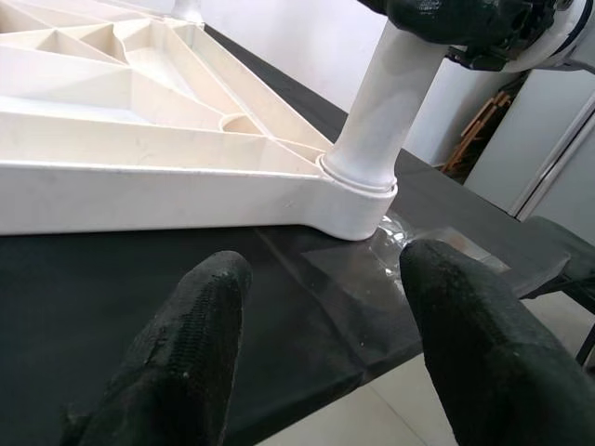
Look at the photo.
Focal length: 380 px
**Now determine: point (318, 333) or point (129, 88), which is farther from the camera? Reply in plain English.**
Given point (318, 333) and point (129, 88), the farther one from the lens is point (129, 88).

**Now determine: point (17, 85) or point (487, 301), which is farther from the camera? Reply in plain English.**
Given point (17, 85) and point (487, 301), the farther one from the lens is point (17, 85).

**Now determine: point (274, 395) or point (310, 155), which is farther from the camera? Reply in plain English.**
Given point (274, 395) and point (310, 155), the farther one from the lens is point (310, 155).

**Determine the distance from point (129, 88) to point (381, 245). Reply in plain English.**
The distance from point (129, 88) to point (381, 245) is 9.1 inches.

**What depth does the camera see point (381, 245) at? Reply in plain English.**
In this image, the depth of point (381, 245) is roughly 10.6 inches.

**How distant is point (310, 155) from point (318, 333)? Reply in plain English.**
The distance of point (318, 333) from point (310, 155) is about 5.4 inches.

**If you measured straight from point (17, 85) to point (487, 301) with a ruler, what would you get? Reply in plain English.**
Going straight from point (17, 85) to point (487, 301) covers 12.9 inches.

